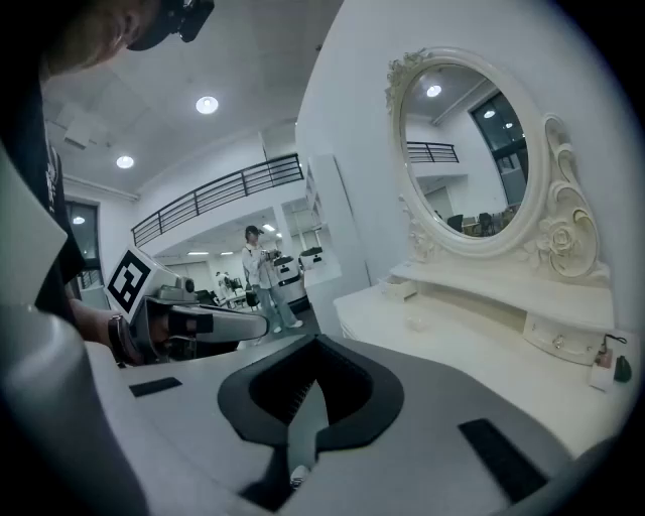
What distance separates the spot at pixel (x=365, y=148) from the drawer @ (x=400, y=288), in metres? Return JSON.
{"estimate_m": 0.81}
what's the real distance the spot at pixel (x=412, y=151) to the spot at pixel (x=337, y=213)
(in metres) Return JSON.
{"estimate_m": 0.87}
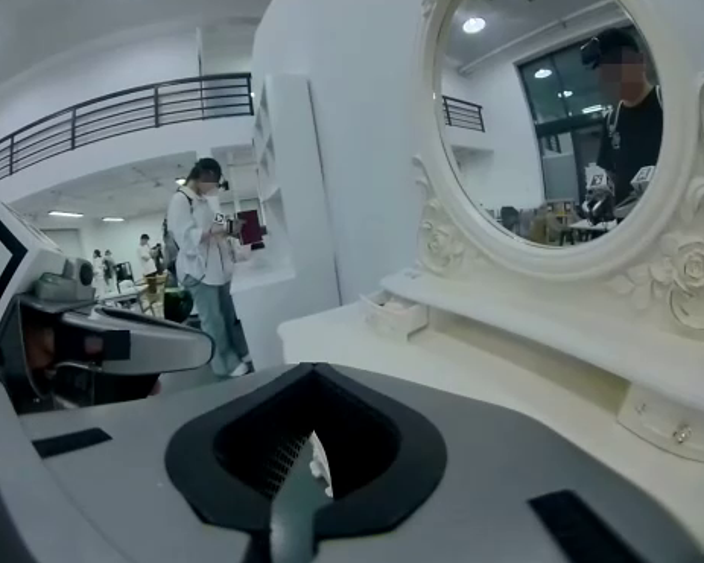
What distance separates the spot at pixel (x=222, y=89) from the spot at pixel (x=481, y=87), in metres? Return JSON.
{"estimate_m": 3.94}
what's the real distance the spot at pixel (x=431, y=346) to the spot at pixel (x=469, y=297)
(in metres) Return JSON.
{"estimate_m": 0.13}
